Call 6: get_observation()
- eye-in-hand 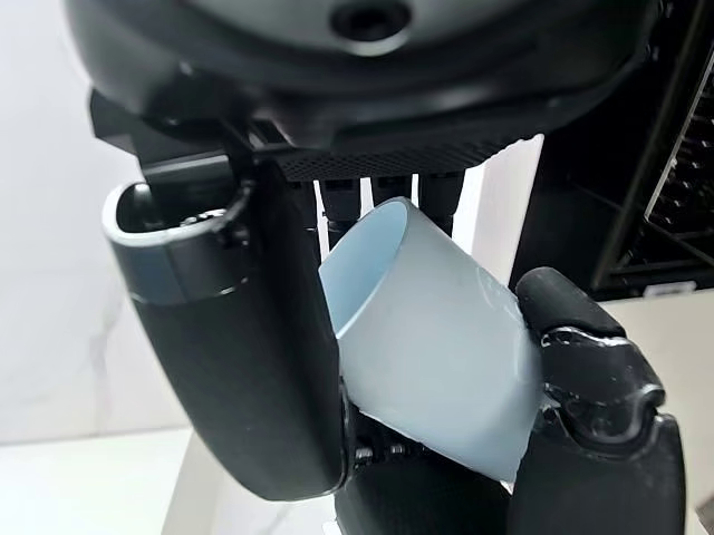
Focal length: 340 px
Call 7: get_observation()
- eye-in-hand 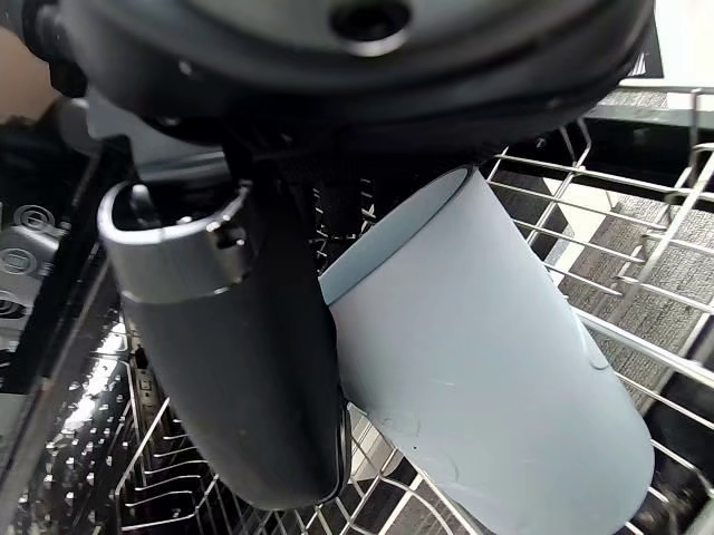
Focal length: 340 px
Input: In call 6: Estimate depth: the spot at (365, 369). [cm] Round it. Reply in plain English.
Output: Around 9 centimetres.
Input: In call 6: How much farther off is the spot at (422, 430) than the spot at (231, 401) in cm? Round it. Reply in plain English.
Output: Approximately 3 centimetres.
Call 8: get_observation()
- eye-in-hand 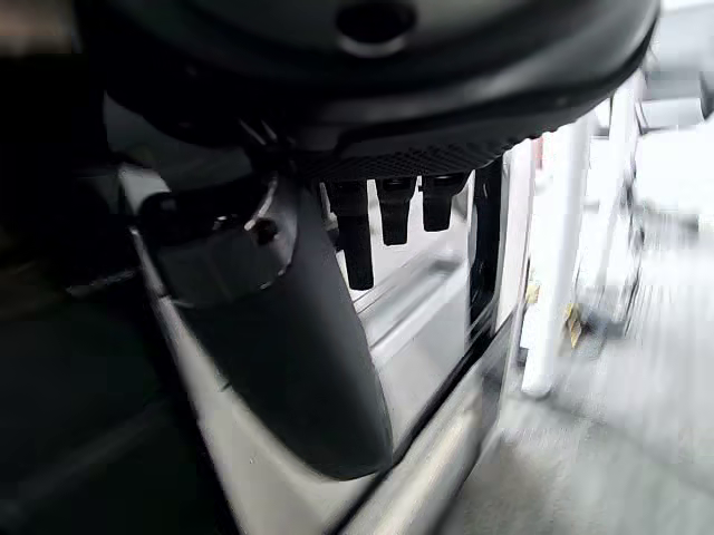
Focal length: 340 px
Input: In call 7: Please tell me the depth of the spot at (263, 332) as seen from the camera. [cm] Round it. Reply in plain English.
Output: Roughly 6 centimetres.
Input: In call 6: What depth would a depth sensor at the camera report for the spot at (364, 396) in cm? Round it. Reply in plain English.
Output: 9 centimetres or so.
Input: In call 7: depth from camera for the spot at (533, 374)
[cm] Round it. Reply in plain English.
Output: Approximately 8 centimetres.
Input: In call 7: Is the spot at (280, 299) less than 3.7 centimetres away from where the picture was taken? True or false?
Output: false
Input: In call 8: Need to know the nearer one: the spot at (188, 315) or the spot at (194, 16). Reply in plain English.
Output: It looks like the spot at (194, 16) is nearer.
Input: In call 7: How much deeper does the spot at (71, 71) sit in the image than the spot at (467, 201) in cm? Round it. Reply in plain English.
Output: About 5 centimetres further away.
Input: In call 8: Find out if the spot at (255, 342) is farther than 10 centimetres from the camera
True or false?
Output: false
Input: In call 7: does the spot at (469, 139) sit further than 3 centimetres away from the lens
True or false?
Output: true
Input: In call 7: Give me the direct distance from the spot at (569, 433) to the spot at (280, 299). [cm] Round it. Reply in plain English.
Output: Best guess: 9 centimetres.
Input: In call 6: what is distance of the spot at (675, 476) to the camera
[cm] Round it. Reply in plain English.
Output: Depth: 8 centimetres.
